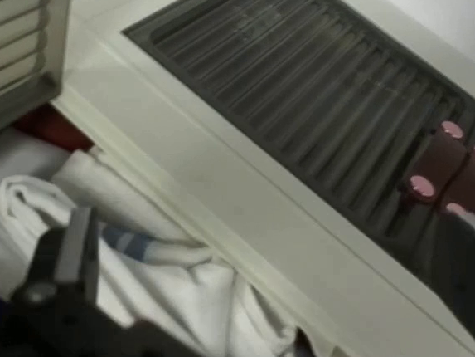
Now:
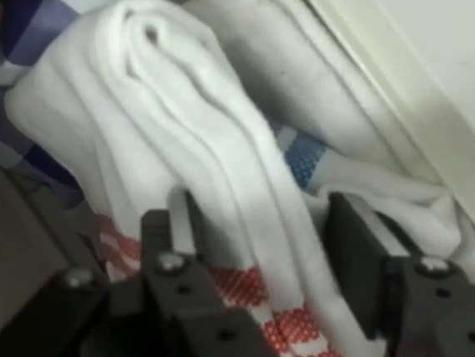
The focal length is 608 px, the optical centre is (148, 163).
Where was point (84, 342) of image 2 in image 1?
on the gripper
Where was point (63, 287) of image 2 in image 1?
on the gripper
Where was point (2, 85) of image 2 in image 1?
out of view
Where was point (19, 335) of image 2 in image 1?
on the gripper
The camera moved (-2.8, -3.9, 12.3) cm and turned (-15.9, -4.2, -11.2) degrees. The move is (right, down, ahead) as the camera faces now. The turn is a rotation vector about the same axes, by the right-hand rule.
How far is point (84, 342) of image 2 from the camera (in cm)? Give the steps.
Same point in image 1: it moves with the camera, so can't triangulate
Depth ≈ 11.0 cm
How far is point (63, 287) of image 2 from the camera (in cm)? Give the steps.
Same point in image 1: it moves with the camera, so can't triangulate
Depth ≈ 11.7 cm
